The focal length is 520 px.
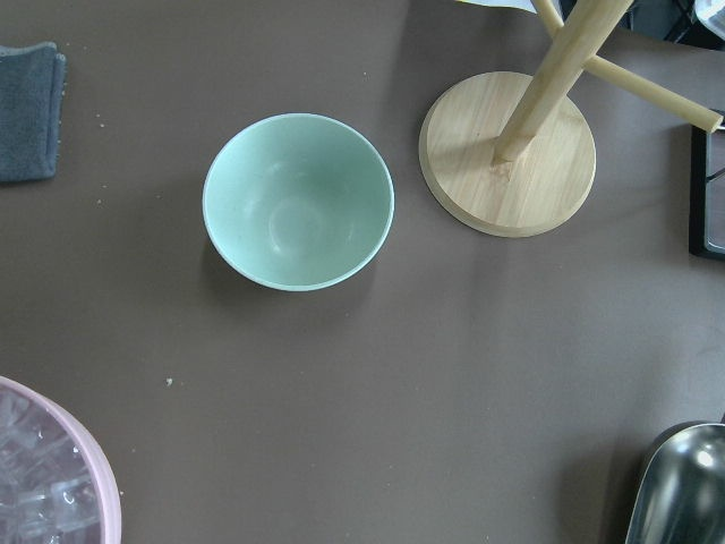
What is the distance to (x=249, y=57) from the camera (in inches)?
18.19

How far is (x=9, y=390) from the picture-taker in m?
0.302

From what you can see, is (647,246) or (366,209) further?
(647,246)

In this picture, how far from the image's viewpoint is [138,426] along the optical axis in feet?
1.240

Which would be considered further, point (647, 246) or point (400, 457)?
point (647, 246)

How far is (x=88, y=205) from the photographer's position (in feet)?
1.376

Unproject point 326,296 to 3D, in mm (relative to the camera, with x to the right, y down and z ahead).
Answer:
(-29, 20, 410)

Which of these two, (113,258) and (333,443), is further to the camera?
(113,258)

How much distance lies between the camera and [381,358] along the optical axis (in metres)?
0.399

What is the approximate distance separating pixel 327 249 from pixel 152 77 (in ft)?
0.722

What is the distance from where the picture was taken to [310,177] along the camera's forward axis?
41.6 cm

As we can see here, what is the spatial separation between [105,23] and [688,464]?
1.930 ft

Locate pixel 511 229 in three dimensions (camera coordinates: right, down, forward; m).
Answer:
(0.119, -0.033, 0.423)

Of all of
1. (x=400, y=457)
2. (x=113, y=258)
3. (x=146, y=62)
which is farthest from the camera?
(x=146, y=62)

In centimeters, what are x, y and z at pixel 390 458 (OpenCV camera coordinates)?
(1.9, 13.7, 38.1)

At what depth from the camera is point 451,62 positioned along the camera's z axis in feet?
1.546

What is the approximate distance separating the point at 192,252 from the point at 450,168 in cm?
21.9

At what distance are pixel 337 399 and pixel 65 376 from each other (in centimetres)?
20.0

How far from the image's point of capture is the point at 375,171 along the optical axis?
0.385 m

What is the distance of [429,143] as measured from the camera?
0.436 metres

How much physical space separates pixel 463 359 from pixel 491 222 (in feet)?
0.366

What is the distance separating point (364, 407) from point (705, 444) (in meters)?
0.242

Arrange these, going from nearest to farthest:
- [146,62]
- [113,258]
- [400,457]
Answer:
[400,457] → [113,258] → [146,62]
